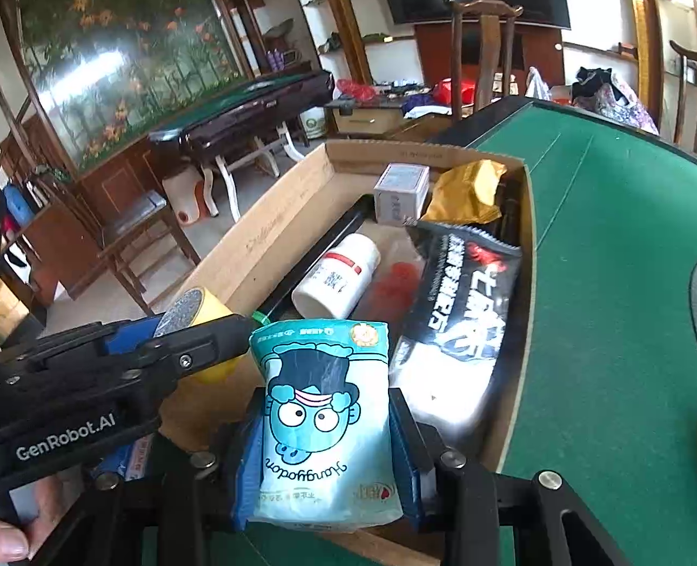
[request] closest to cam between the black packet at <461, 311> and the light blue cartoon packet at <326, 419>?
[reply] the light blue cartoon packet
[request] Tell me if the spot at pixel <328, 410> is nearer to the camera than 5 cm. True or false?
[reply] false
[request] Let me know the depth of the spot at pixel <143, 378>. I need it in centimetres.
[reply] about 8.0 cm
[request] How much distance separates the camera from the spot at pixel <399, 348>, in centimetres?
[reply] about 14.1 cm
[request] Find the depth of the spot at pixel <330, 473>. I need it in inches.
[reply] about 3.4 in
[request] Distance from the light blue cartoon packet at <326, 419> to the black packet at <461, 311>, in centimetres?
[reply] about 7.7 cm
